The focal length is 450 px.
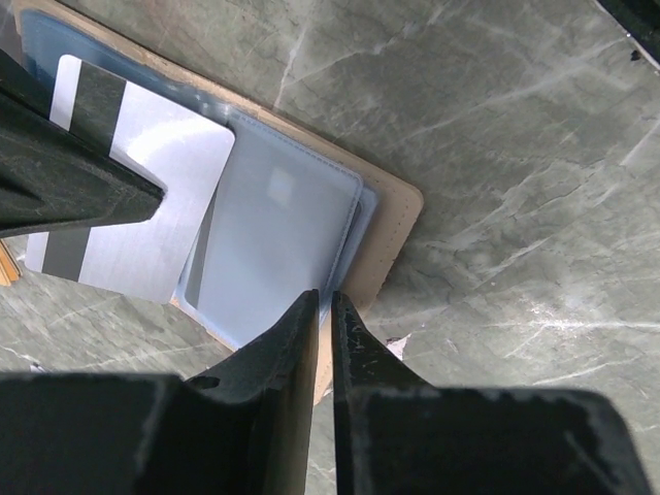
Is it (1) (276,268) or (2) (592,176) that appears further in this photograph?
(1) (276,268)

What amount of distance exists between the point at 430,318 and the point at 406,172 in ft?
0.16

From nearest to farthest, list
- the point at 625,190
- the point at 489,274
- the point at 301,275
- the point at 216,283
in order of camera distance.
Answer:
the point at 625,190, the point at 489,274, the point at 301,275, the point at 216,283

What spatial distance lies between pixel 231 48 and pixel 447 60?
6.6 cm

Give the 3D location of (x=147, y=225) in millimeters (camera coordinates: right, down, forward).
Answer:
(-66, -8, 164)

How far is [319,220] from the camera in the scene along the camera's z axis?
0.14 metres

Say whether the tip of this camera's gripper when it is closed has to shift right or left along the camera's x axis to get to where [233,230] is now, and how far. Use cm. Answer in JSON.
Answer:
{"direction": "left", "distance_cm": 3.3}

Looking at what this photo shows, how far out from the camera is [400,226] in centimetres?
13.4

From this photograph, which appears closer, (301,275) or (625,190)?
(625,190)

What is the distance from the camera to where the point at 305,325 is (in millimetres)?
111

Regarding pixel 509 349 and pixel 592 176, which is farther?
pixel 509 349

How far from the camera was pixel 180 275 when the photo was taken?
0.602 ft

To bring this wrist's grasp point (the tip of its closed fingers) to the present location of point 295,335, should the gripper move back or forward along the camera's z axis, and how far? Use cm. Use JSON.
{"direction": "back", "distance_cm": 4.6}

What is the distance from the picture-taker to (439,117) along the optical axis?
117 mm

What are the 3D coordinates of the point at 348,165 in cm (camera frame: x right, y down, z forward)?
(0.5, -2.5, 13.4)

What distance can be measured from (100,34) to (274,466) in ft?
0.51

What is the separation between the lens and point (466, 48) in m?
0.11

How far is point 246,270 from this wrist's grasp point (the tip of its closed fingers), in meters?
0.04

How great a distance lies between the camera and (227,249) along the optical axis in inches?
6.55

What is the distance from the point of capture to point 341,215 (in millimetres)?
139

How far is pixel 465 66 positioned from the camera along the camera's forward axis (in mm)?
109

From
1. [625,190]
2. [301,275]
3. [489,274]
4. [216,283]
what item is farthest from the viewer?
[216,283]

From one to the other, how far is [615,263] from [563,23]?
6.1 cm

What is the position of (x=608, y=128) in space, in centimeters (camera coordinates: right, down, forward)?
(6.5, -2.8, 10.1)

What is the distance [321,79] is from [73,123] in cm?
8.1

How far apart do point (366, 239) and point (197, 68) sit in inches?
3.07

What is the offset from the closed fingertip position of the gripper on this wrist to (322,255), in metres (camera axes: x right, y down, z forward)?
(-0.001, -0.016, -0.001)
